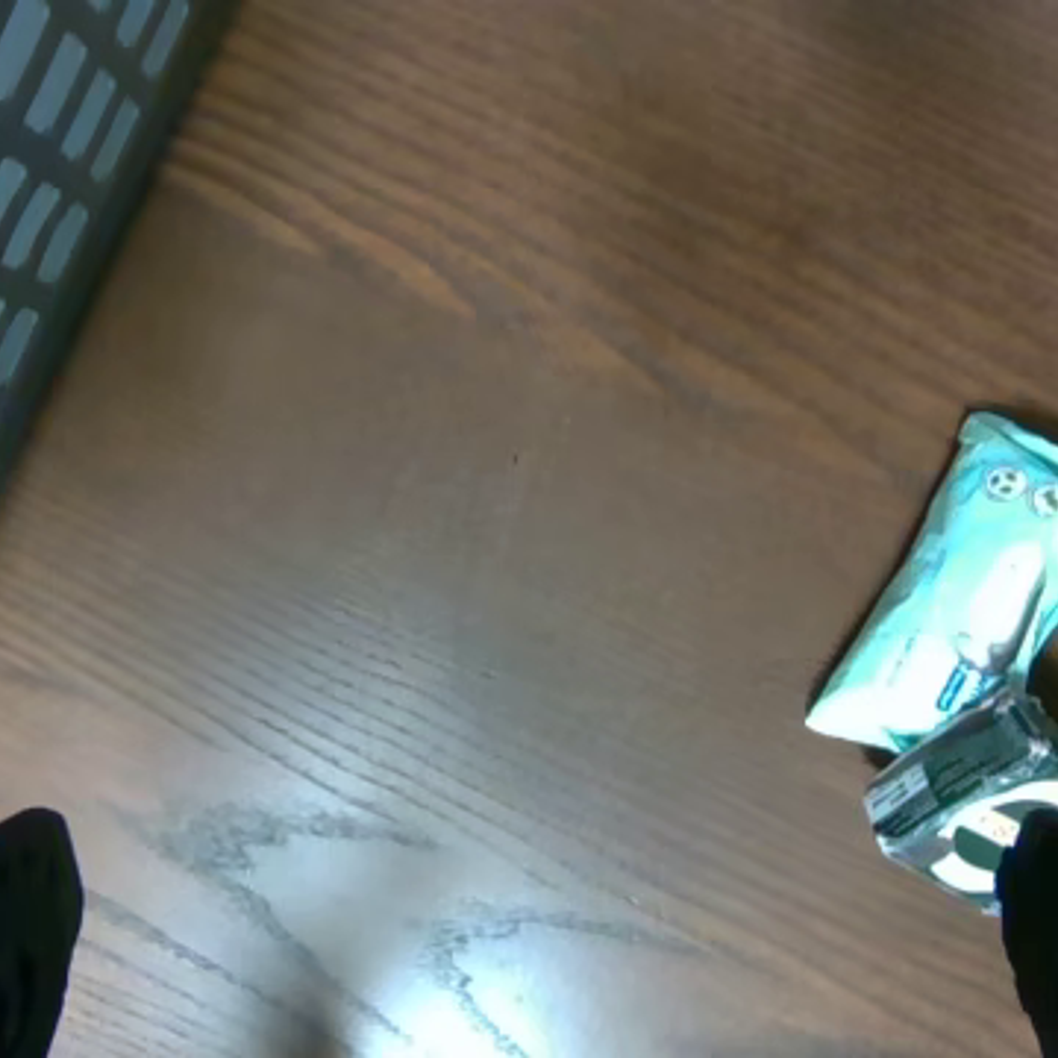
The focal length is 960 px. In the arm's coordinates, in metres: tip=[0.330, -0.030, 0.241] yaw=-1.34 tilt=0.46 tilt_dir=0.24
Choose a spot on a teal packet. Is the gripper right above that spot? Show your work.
Teal packet: pixel (1041, 542)
Where the gripper would land: (525, 627)
Error right in the image ≈ 0.168 m
Error up in the image ≈ 0.033 m
Image right, in the arm's axes = (cos(yaw), sin(yaw)) = (cos(-1.34), sin(-1.34)) = (0.229, -0.973)
Image up, in the arm's axes = (-sin(yaw), cos(yaw)) = (0.973, 0.229)
Move = error right × image right + error up × image up = 0.168 × (0.229, -0.973) + 0.033 × (0.973, 0.229) = (0.071, -0.156) m
Target = tip + move = (0.330, -0.030) + (0.071, -0.156) = (0.401, -0.186) m
Length of the move = √(0.071² + (-0.156)²) = 0.171 m
Lined up (within 0.02 m)? 0.171 ≥ 0.02, so no
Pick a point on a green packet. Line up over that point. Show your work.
Green packet: pixel (1003, 765)
Where the gripper would land: (525, 627)
Error right in the image ≈ 0.147 m
Error up in the image ≈ -0.036 m
Image right, in the arm's axes = (cos(yaw), sin(yaw)) = (cos(-1.34), sin(-1.34)) = (0.229, -0.973)
Image up, in the arm's axes = (-sin(yaw), cos(yaw)) = (0.973, 0.229)
Move = error right × image right + error up × image up = 0.147 × (0.229, -0.973) + (-0.036) × (0.973, 0.229) = (-0.001, -0.151) m
Target = tip + move = (0.330, -0.030) + (-0.001, -0.151) = (0.329, -0.181) m
Length of the move = √((-0.001)² + (-0.151)²) = 0.151 m
Lined up already (within 0.02 m)? 0.151 ≥ 0.02, so no
